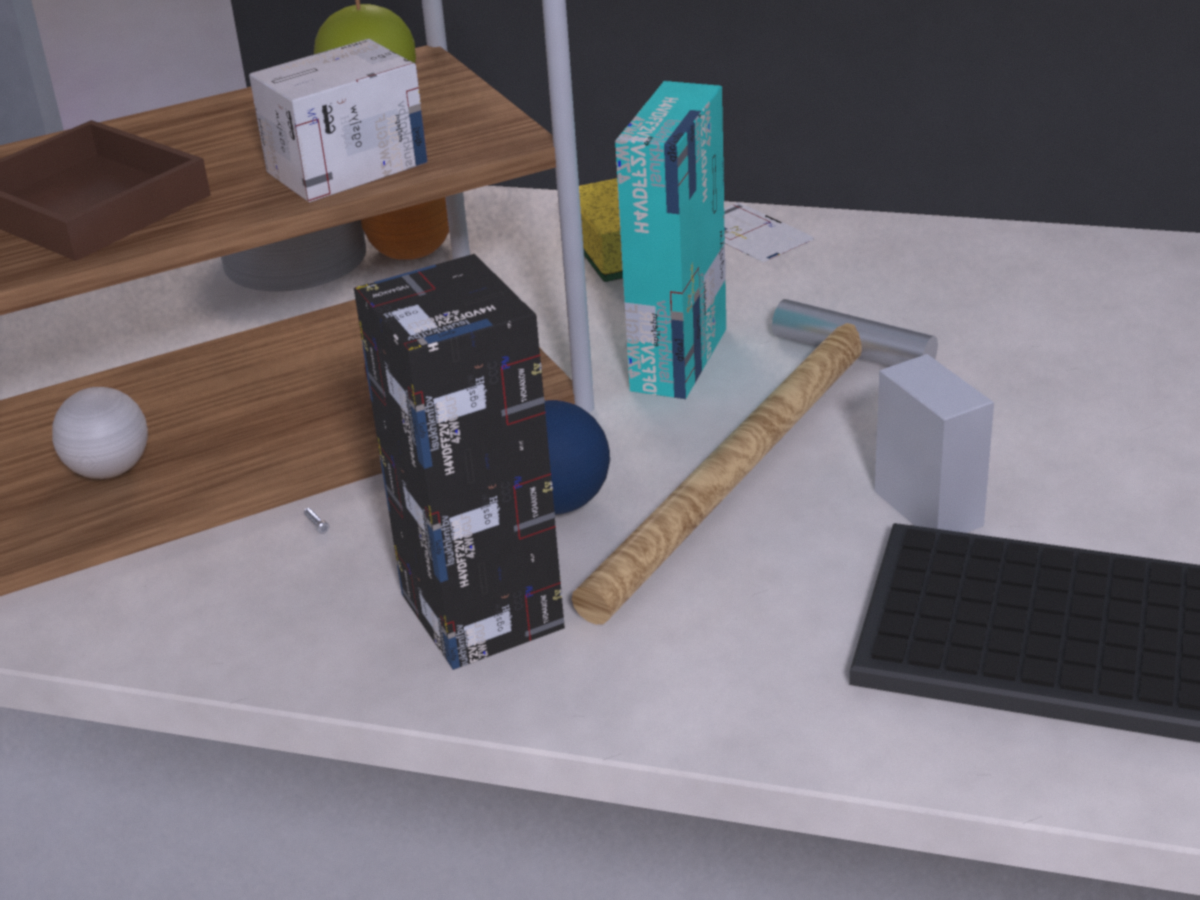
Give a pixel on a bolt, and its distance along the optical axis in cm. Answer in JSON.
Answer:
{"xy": [317, 521], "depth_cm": 103.6}

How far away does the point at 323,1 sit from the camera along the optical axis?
1.614 m

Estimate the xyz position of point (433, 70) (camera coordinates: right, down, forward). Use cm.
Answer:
(-11.0, -25.0, 114.0)

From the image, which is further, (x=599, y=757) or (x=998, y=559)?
(x=998, y=559)

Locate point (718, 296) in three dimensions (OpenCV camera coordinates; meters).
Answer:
(0.080, -0.104, 1.173)

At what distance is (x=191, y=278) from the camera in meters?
1.317

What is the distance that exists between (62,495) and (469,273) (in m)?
0.345

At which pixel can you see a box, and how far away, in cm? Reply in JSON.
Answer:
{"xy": [464, 455], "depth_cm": 85.9}

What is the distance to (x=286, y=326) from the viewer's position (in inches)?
48.09

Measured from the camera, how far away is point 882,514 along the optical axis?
1.019m

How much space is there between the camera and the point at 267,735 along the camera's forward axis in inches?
36.19

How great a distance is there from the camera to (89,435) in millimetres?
1038

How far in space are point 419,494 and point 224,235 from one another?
0.658 feet

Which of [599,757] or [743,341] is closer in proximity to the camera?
[599,757]

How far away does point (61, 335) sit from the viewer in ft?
4.119

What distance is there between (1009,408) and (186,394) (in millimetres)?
540

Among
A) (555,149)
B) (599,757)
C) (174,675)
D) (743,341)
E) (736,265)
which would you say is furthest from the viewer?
(736,265)

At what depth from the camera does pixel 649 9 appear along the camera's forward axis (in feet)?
5.031

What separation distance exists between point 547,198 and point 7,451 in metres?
0.489
